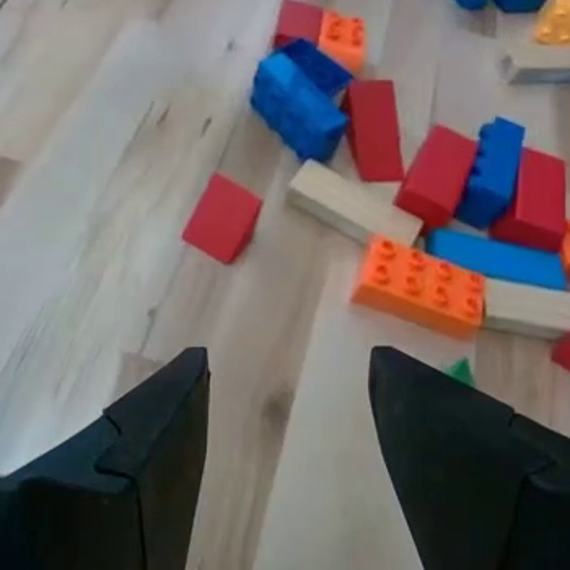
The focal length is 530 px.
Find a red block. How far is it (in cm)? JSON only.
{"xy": [370, 103], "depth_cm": 32.9}
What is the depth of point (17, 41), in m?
0.337
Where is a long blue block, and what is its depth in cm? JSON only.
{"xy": [504, 261], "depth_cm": 29.1}
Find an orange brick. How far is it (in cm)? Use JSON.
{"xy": [414, 285], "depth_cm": 26.7}
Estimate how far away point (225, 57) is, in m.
0.359
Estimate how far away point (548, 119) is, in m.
0.381
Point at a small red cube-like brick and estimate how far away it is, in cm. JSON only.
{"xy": [219, 230], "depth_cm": 28.1}
